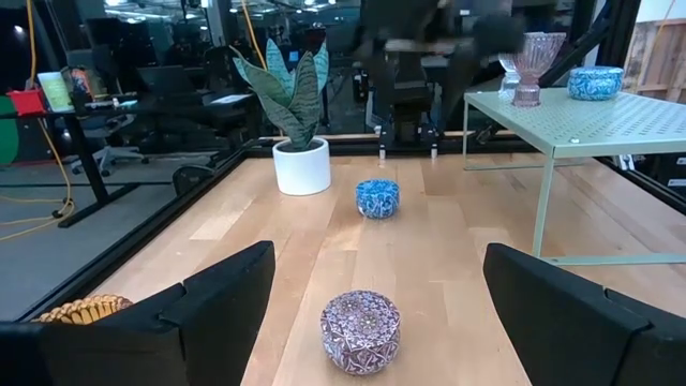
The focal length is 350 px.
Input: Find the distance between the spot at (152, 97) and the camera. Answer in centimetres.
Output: 220.2 cm.
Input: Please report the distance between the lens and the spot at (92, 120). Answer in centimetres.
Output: 339.7 cm.
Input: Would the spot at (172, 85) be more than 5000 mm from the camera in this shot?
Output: No.
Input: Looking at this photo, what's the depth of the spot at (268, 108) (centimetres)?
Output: 53.2 cm.
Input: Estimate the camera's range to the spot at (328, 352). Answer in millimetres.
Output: 277 mm.
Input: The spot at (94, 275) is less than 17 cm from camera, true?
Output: No.
